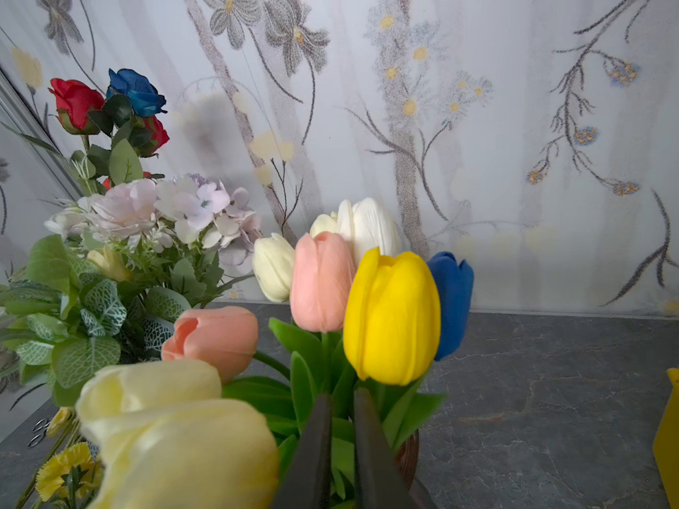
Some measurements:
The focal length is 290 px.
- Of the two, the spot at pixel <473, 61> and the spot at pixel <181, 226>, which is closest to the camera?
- The spot at pixel <181, 226>
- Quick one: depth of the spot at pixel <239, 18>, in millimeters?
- Around 409 millimeters
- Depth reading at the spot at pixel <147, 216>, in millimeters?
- Around 243 millimeters
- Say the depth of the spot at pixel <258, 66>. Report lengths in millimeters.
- Around 436 millimeters
